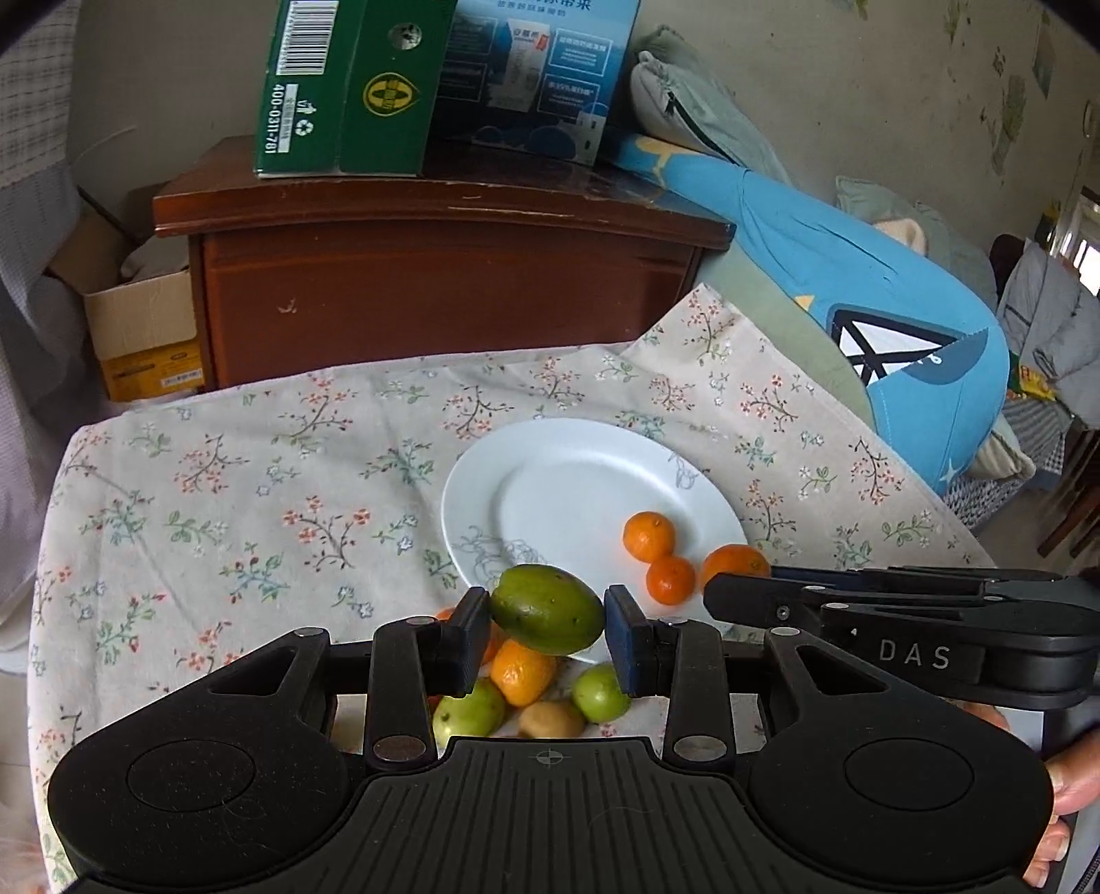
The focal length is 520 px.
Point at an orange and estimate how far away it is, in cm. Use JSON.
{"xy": [521, 672], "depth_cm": 22.4}
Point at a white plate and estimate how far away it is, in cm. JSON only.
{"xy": [548, 492], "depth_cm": 34.8}
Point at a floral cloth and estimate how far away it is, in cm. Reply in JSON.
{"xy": [207, 526], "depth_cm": 26.2}
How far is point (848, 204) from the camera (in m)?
0.851
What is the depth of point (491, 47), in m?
0.429
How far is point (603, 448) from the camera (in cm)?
38.7
